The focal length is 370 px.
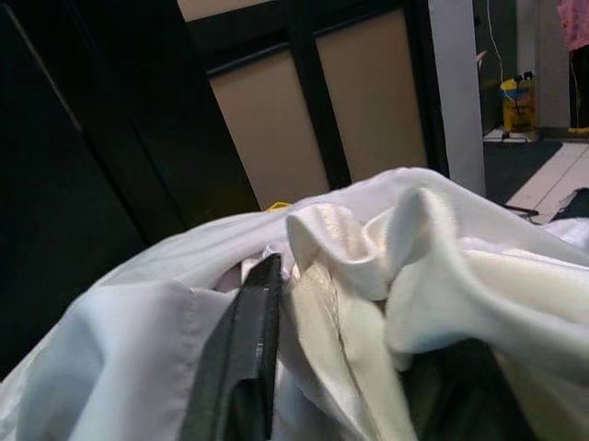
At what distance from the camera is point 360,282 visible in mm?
88

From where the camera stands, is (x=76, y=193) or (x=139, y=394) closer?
(x=139, y=394)

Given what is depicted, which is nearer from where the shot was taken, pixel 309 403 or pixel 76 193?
pixel 309 403

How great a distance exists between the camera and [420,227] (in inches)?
3.05

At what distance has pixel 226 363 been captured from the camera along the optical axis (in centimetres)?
6.7

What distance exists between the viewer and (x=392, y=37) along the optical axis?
83.1cm

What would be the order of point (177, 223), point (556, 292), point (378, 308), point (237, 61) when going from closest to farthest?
point (556, 292) < point (378, 308) < point (177, 223) < point (237, 61)

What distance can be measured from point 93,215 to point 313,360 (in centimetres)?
29.9

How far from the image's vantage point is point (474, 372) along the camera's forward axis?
65mm

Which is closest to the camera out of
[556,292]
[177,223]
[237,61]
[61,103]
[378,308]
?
[556,292]

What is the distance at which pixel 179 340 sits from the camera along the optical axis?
0.078 meters

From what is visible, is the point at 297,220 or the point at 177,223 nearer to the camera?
the point at 297,220

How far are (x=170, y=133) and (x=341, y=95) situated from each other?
52.9 cm

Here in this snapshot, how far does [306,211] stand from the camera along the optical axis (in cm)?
10.6

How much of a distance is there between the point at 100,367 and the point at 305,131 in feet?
2.391

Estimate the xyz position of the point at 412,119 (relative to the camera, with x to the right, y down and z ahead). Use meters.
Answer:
(0.287, -0.233, 0.901)

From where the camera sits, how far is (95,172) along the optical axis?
315mm

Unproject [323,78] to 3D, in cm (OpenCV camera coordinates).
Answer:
(5.8, -28.4, 76.5)

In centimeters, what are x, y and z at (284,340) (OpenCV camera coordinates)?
(-0.3, 3.2, 9.2)

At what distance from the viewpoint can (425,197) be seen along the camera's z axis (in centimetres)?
7.8

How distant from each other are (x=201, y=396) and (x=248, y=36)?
27.41 inches
